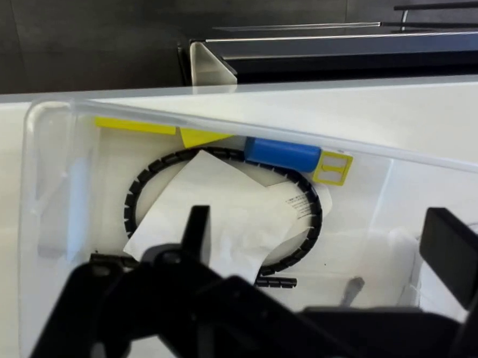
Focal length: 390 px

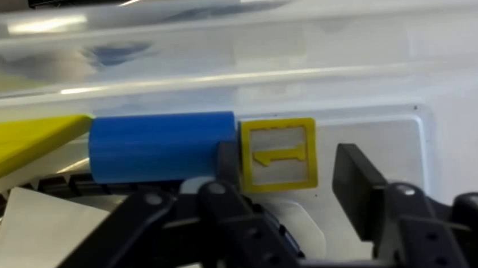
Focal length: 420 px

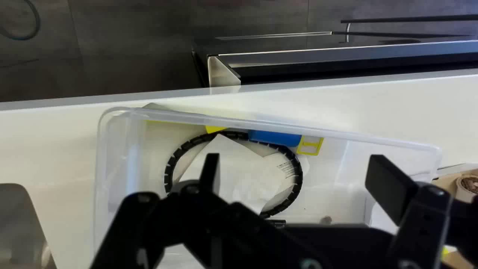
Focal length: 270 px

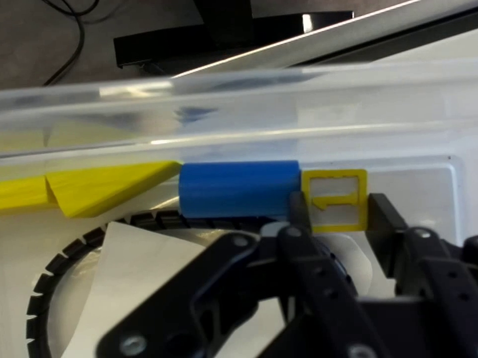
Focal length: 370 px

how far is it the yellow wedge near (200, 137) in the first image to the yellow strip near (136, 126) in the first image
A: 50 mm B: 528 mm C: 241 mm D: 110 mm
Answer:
A
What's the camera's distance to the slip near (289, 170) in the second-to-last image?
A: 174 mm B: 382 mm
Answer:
B
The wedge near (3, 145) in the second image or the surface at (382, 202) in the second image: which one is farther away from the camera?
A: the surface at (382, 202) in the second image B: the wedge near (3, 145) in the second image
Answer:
B
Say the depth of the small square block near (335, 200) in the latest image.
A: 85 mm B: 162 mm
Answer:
B
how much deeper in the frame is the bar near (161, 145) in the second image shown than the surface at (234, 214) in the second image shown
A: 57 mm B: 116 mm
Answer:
A
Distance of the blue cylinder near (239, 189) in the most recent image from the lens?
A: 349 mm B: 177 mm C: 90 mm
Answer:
B
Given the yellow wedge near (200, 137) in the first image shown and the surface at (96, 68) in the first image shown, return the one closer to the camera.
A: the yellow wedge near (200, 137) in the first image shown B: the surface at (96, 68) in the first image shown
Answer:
A
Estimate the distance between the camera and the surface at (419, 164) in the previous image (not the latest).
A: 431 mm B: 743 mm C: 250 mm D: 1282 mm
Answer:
A
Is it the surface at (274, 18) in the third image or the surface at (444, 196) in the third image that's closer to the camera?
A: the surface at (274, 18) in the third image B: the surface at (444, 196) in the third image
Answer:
B
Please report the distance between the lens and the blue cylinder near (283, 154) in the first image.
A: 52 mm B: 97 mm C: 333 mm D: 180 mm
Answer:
C
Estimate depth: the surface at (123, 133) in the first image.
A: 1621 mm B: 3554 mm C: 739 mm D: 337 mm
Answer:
D
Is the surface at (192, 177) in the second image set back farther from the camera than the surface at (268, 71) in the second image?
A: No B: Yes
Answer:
A
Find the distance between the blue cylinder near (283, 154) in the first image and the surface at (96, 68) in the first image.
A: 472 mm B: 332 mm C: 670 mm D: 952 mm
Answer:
D
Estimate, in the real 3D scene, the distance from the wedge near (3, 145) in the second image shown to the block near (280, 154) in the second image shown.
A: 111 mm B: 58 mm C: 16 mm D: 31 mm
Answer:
A
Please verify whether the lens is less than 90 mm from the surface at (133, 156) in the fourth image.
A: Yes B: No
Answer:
B
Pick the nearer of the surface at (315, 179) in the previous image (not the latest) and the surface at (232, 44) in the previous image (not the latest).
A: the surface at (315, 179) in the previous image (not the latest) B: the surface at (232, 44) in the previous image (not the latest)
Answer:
A
